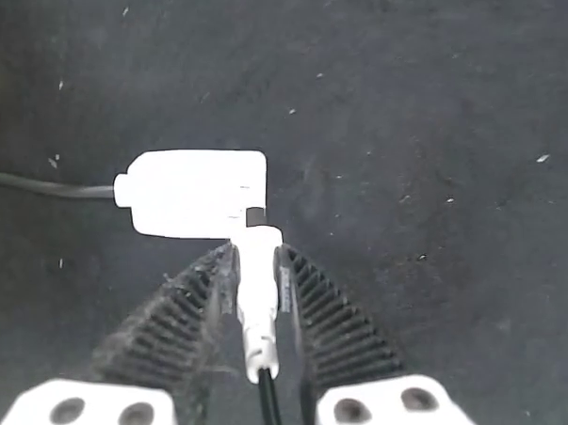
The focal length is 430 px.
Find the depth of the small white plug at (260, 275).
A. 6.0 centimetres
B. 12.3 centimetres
B.
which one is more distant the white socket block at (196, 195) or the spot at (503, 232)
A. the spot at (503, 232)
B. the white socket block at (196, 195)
A.
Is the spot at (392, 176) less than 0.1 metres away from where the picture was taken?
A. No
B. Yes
A.
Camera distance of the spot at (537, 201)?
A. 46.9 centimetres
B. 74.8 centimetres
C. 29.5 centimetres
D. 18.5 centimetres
D.
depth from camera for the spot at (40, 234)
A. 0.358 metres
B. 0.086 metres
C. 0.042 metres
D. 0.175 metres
D.
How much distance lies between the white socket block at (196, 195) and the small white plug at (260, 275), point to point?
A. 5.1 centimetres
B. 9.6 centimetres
A.
